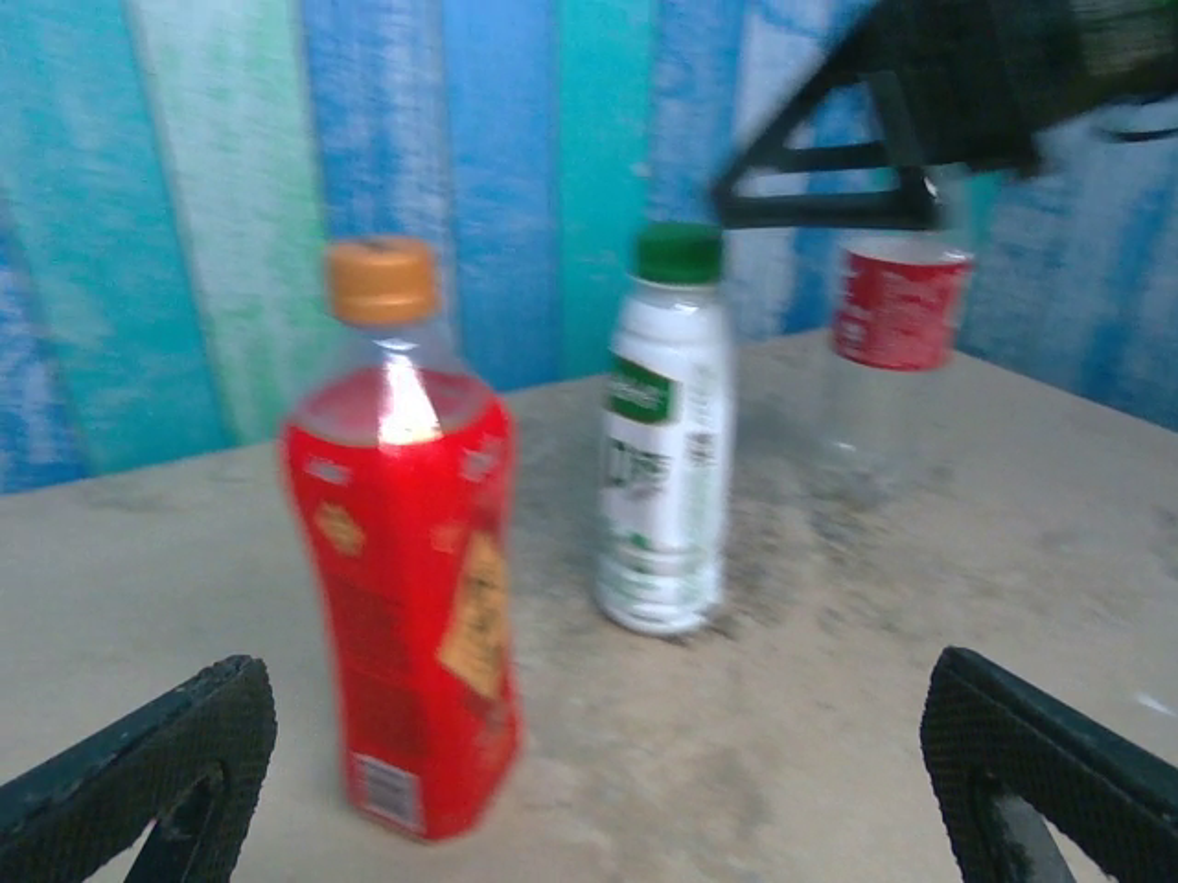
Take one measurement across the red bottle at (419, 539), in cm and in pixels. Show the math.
Physical size ≈ 6.3 cm
Endpoints: (306, 542), (505, 537)
Size in pixels = √((505 - 306)² + (542 - 537)²) = 199 px
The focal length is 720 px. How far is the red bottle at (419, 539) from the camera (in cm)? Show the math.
Depth = focal length · physical size / size in pixels = 720 · 6.3 / 199 = 22.8 cm
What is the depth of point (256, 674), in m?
0.091
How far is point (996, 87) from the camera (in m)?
0.199
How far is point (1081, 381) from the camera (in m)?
0.723
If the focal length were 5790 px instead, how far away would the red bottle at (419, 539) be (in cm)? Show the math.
Depth = focal length · physical size / size in pixels = 5790 · 6.3 / 199 = 183.3 cm
